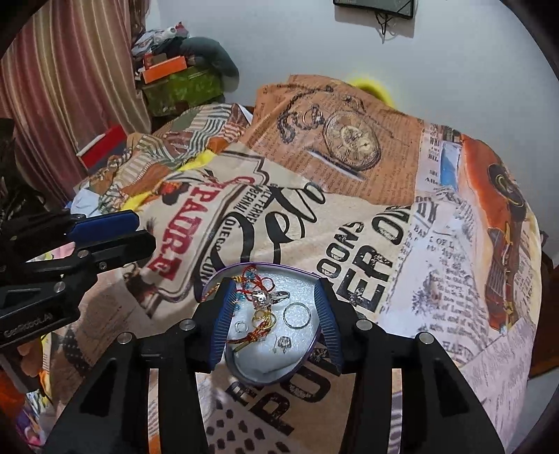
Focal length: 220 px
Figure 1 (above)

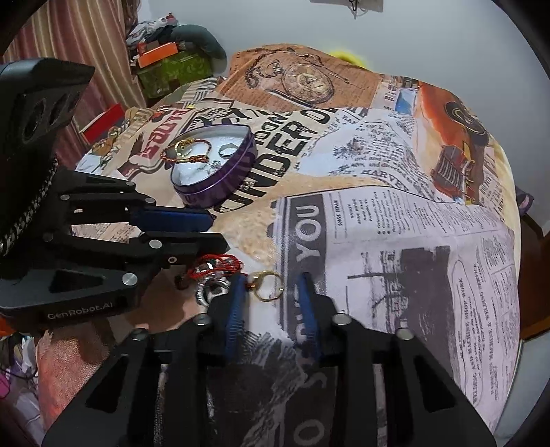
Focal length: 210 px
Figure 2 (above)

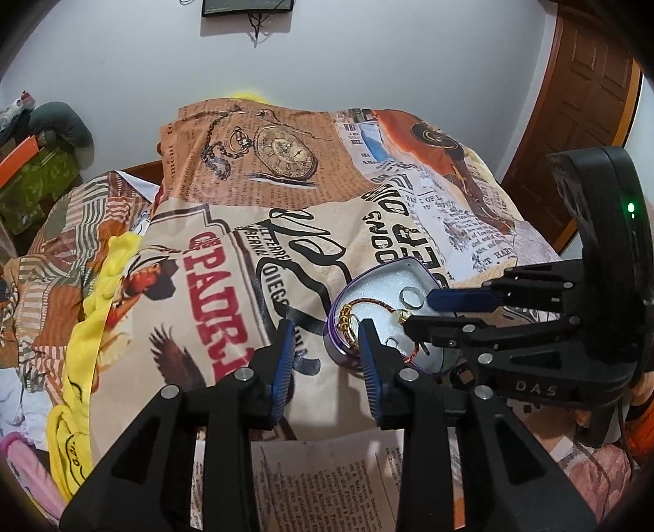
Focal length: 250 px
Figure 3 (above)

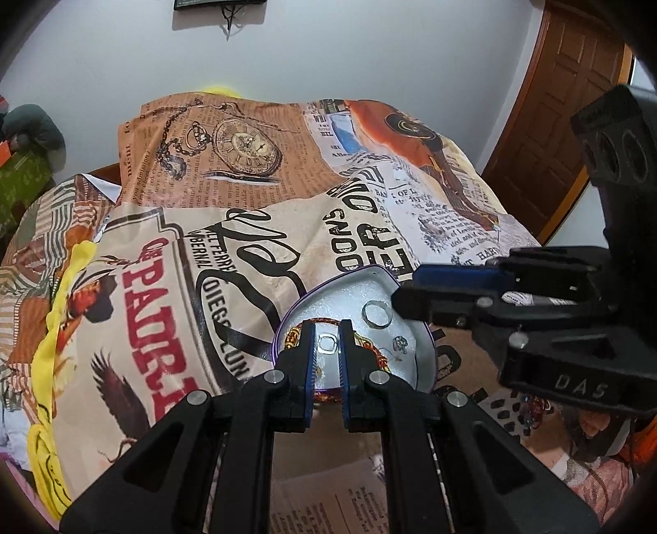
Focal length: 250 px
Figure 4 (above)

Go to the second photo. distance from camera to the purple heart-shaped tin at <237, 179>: 8 in
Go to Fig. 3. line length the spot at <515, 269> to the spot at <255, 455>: 9 in
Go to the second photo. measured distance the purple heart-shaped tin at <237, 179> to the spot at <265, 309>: 5 in
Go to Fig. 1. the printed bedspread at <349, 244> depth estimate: 8 in
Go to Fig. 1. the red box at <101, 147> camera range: 30 in
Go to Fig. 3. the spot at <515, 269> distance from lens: 6 in
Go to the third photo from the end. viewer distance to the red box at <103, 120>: 31 in
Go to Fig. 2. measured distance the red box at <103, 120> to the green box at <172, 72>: 24 in
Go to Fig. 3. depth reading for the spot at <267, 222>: 11 in
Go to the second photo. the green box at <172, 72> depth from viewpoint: 42 in
